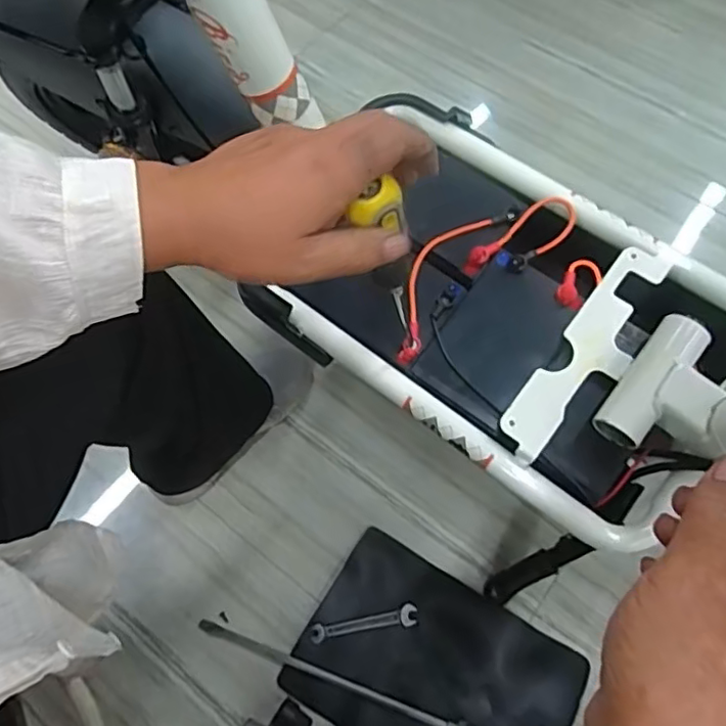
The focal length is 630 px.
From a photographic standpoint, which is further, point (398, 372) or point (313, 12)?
point (313, 12)

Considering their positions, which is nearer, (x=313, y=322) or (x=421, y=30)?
(x=313, y=322)

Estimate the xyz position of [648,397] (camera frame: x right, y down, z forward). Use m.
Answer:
(0.230, 0.028, 0.504)

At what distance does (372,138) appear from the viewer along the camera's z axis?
31.2 centimetres

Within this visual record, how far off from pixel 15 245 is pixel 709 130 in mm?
1133

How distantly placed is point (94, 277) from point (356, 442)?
53.0 centimetres

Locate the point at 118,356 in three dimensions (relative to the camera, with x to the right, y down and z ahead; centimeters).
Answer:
(-15.9, -0.4, 40.5)

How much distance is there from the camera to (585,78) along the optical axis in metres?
1.109

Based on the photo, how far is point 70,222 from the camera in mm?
290

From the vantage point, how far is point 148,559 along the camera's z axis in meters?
0.741

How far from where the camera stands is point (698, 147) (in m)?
1.042

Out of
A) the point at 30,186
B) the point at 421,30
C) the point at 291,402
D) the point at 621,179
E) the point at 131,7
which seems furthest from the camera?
the point at 421,30

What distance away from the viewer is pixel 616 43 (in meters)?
1.140

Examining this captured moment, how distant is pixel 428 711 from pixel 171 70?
702 millimetres

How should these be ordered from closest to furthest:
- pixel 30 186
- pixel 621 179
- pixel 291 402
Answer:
pixel 30 186 < pixel 291 402 < pixel 621 179

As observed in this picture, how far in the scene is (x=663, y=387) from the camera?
0.501 meters

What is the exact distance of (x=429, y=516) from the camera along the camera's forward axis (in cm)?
76.4

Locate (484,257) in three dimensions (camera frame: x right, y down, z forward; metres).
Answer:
(0.114, -0.099, 0.587)

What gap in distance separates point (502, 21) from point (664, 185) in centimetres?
44.6

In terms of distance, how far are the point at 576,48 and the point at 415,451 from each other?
822mm

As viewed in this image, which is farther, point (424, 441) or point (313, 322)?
point (424, 441)

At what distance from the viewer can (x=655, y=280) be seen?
1.813 ft

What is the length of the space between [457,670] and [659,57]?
108.4 centimetres
